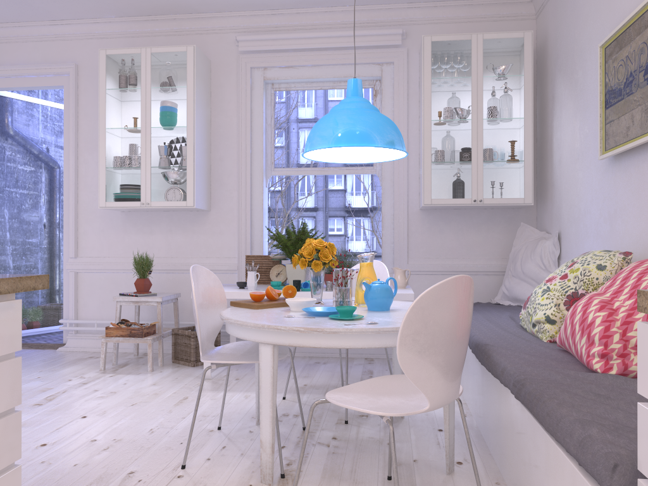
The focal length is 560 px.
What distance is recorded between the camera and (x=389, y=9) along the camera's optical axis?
4.67 m

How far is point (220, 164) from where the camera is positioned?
192 inches

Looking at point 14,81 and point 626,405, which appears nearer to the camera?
point 626,405

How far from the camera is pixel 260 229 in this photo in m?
4.87

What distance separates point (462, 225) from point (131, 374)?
2.83 m

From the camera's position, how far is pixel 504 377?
2.12 metres

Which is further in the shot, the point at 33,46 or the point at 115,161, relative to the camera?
the point at 33,46

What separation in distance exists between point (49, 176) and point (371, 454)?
4.87 m

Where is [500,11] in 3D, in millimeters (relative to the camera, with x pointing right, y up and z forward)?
(1450, 1897, 4601)

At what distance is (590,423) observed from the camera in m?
1.37

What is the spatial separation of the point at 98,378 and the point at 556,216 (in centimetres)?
345

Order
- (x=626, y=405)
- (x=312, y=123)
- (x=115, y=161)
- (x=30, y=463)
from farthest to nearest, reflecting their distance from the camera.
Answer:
(x=312, y=123) > (x=115, y=161) > (x=30, y=463) > (x=626, y=405)

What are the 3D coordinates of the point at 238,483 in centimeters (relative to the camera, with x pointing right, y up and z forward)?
(-34, -94, 220)

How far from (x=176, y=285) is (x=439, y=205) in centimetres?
236

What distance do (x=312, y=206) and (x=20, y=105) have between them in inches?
154

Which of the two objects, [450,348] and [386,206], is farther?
[386,206]

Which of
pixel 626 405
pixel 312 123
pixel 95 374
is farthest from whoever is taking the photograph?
pixel 312 123

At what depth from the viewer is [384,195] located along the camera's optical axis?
4.75 meters

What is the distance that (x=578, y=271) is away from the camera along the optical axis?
265 cm

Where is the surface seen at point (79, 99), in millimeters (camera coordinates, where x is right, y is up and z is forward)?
(-2192, 1290, 5030)

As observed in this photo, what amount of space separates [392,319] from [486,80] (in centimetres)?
267

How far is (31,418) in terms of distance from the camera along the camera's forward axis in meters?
3.02

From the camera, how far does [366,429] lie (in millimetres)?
2846
